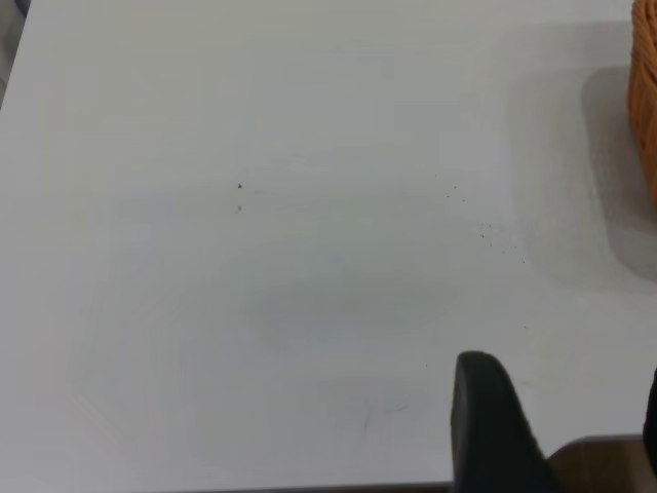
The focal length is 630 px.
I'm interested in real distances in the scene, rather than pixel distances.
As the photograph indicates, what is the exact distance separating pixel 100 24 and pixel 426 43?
0.979 feet

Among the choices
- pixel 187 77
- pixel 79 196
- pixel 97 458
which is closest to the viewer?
pixel 97 458

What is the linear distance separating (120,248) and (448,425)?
27.0 cm

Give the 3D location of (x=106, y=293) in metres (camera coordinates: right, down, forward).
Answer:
(-0.166, 0.028, 0.459)

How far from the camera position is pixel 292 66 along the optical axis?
1.824 ft

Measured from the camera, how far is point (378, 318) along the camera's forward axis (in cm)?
44.5

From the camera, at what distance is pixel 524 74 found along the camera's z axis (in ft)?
1.796

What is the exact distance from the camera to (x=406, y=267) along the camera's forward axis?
1.519ft

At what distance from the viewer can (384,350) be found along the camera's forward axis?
43.4cm

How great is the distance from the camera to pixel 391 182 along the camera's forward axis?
1.635 ft

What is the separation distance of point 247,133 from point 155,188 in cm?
8.8

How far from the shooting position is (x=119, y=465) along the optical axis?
40.4 centimetres

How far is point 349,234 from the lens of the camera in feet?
1.565

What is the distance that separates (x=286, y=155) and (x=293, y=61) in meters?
0.102

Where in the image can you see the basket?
(646,93)

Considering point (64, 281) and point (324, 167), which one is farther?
point (324, 167)

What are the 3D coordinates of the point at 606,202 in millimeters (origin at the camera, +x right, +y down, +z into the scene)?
(208, -40, 487)
